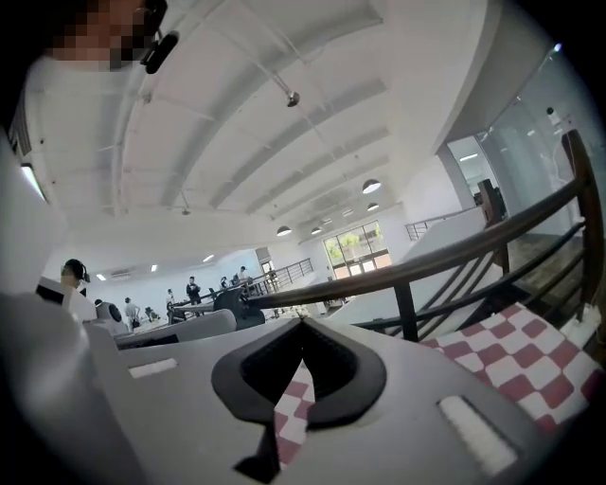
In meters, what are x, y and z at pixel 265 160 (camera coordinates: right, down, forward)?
(-0.899, -1.987, 3.021)

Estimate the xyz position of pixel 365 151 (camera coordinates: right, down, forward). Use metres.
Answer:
(1.743, -2.704, 3.507)

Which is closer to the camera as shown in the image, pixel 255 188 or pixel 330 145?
pixel 330 145

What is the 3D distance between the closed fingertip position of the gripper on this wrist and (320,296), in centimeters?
54.4

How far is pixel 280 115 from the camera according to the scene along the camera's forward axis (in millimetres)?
2164

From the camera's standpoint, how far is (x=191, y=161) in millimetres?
2190

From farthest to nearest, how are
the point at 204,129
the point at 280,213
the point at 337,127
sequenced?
the point at 280,213
the point at 337,127
the point at 204,129

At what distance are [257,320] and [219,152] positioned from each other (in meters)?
3.264

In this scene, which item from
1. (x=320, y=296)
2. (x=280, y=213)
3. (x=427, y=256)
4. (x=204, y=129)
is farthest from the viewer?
(x=280, y=213)

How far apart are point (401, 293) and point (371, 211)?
4.990 metres

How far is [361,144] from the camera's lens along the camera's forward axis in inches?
128.28

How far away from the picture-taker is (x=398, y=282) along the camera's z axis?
1.540 feet

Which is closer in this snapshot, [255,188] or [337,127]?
[337,127]

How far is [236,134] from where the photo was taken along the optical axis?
7.264ft

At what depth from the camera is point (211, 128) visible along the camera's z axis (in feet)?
5.776

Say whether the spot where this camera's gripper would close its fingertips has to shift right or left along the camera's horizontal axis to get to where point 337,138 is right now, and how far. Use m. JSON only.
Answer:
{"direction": "right", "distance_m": 0.846}

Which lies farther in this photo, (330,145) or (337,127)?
(330,145)

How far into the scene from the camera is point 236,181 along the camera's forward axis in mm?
3495

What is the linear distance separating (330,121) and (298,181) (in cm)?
196.1

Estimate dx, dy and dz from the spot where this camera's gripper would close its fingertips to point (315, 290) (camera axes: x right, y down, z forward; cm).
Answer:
(6.0, 14.8, 52.1)

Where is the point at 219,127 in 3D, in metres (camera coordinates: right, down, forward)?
(-1.418, -1.976, 1.796)

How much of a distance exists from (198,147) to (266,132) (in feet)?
4.504

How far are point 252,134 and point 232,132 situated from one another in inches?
16.53

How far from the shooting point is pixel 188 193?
3043 mm

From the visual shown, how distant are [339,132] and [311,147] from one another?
0.786 m

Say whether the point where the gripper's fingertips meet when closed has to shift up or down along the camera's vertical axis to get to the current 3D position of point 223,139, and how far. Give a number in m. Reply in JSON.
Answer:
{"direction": "up", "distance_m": 2.078}

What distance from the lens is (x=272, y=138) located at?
2.701 meters
